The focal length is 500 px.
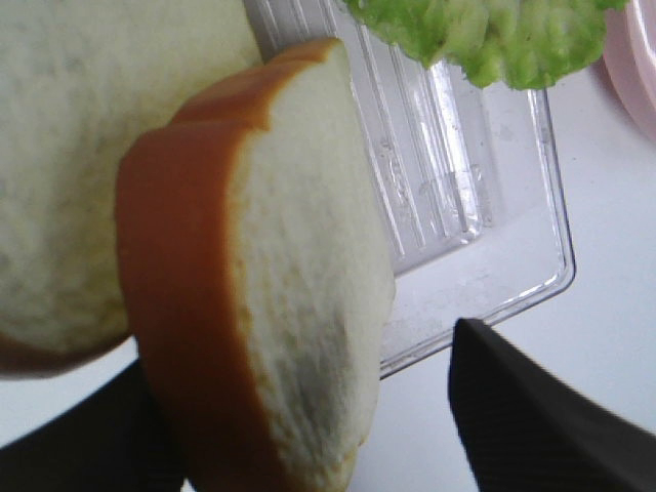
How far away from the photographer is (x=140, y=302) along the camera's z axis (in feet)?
0.245

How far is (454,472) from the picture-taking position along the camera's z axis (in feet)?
0.896

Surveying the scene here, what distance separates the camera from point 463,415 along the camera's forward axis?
11.1cm

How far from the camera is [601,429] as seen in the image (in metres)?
0.074

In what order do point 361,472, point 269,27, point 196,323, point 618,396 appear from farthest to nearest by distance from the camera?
1. point 618,396
2. point 361,472
3. point 269,27
4. point 196,323

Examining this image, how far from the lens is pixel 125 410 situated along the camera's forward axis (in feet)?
0.264

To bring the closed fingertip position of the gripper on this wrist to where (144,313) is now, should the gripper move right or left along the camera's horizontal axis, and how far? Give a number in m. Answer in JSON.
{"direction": "left", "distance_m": 0.027}

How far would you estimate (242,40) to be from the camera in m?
0.160

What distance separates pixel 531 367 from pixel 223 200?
64 millimetres

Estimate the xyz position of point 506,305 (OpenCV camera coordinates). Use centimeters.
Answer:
(9.0, 4.1, 25.3)

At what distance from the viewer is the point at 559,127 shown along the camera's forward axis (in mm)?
238

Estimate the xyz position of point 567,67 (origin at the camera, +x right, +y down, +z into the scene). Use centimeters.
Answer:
(7.3, -4.7, 15.4)

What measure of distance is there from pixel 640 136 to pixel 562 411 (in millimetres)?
222

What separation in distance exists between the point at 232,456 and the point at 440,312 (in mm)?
177

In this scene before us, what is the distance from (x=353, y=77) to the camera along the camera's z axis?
0.665 ft

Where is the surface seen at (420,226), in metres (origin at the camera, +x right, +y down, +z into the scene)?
(0.043, 0.001, 0.230)

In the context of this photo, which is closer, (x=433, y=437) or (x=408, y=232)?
(x=408, y=232)

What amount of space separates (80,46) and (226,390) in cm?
7.4

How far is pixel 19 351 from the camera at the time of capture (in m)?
0.085

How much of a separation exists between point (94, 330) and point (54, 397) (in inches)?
5.28

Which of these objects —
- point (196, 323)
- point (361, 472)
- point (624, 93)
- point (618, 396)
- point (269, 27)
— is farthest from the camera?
point (618, 396)

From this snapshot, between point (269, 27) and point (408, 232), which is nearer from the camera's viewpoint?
point (269, 27)

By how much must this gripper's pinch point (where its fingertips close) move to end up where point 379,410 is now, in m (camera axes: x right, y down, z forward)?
(0.026, 0.060, 0.128)

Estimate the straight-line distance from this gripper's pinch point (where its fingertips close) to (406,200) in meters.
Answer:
0.117

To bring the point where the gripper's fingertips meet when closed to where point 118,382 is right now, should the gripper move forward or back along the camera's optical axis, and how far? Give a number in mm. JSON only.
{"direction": "back", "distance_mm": 32}

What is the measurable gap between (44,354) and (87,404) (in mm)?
13

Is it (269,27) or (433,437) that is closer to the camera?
(269,27)
